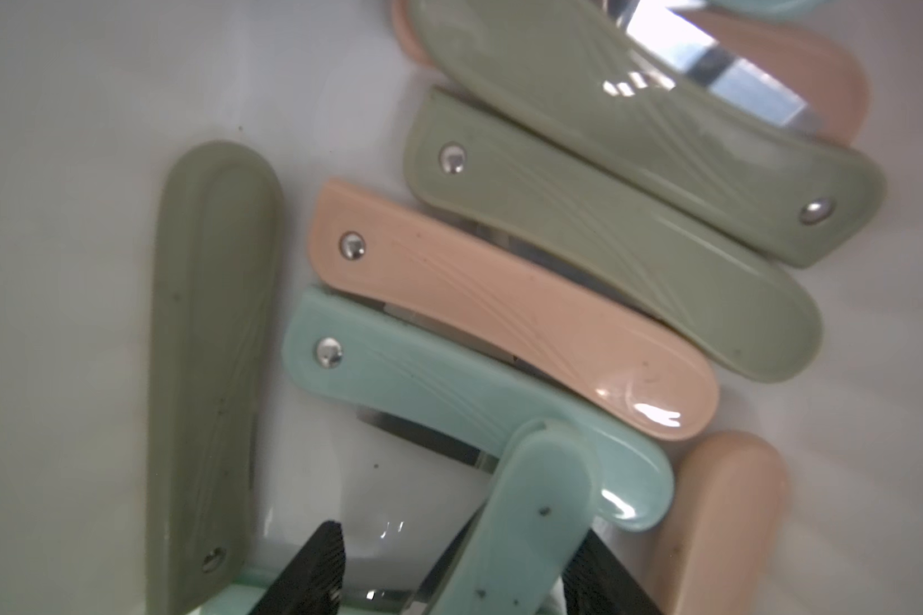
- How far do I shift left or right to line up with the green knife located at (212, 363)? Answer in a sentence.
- Centering the tool tip on the green knife located at (212, 363) calls for a sideways translation of 48 millimetres left.
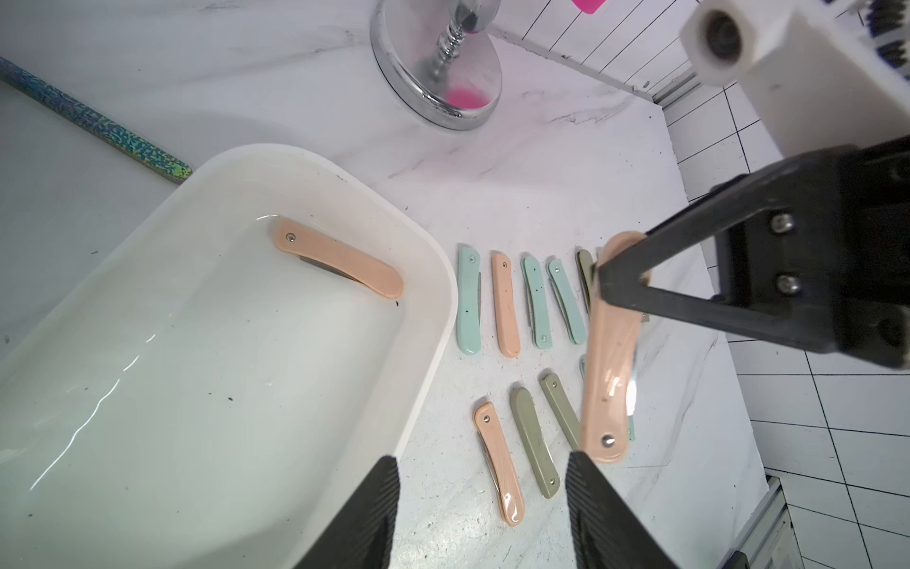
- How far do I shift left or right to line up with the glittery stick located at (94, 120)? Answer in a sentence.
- Centering the tool tip on the glittery stick located at (94, 120) calls for a sideways translation of 225 millimetres left.
